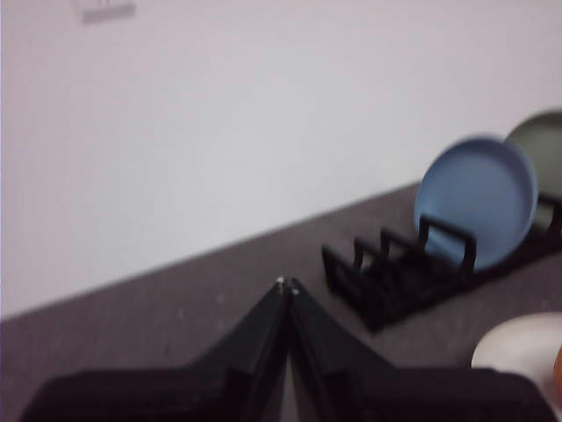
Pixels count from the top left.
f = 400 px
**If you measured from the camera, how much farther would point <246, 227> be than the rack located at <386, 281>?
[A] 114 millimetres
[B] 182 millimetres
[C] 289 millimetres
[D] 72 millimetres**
C

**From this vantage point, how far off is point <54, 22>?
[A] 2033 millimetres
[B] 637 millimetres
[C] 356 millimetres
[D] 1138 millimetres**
B

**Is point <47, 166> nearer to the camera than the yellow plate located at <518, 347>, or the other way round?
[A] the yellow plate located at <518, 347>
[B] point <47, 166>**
A

